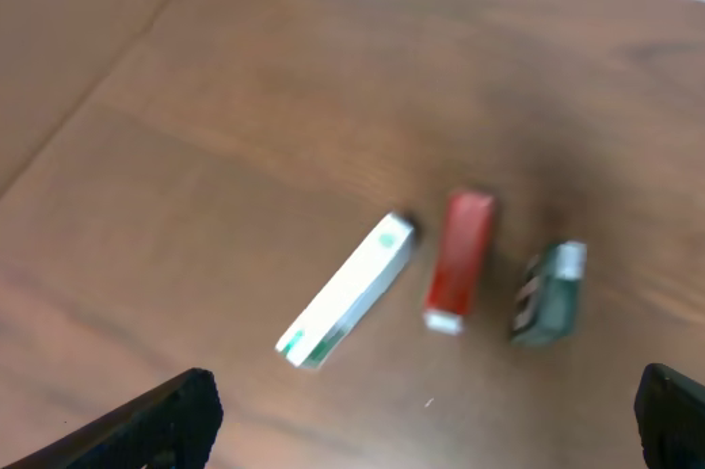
Must the jaws be moved left so they line up with the white box @ (346, 290)? Write 1 for yes and 0 for no.
1

40 centimetres forward along the gripper axis — would that still leave it short of the white box @ (346, 290)? Write 1 for yes and 0 for no.
0

